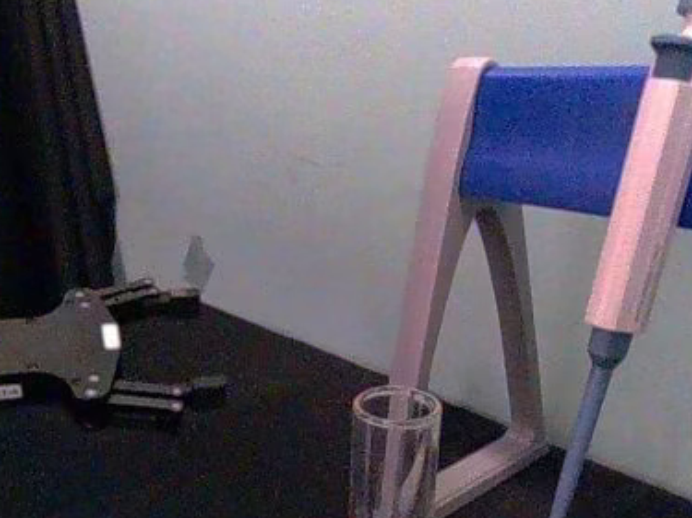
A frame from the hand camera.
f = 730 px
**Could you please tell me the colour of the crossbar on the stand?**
Blue

**So how far away from us is the spot at (576,37) in this picture? In millimetres, please.**
466 millimeters

**From where this photo was taken, how far away is the spot at (403,70)? In millimetres, please.**
581 millimeters

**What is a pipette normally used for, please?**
It is normally used to measure and transfer small amounts of liquid.

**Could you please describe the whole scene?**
A pipette hangs on a stand at the right of a black surface, with a clear glass container in front of the stand. A dark robotic gripper reaches in from the left. Behind them are a pale wall and a black curtain.

**How far off is the test tube near (393,509) from whoever took this picture? In millimetres, please.**
132 millimeters

